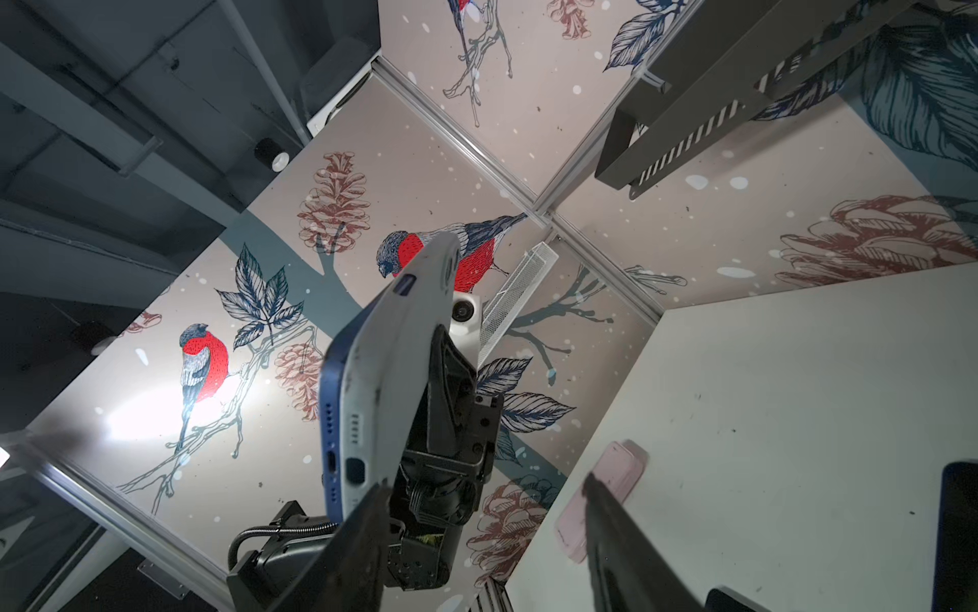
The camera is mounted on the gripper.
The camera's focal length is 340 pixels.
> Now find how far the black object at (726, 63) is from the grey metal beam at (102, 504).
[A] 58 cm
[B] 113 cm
B
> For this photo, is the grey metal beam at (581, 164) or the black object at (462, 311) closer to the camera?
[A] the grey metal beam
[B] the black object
B
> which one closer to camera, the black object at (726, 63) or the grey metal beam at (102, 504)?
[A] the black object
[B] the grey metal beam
A
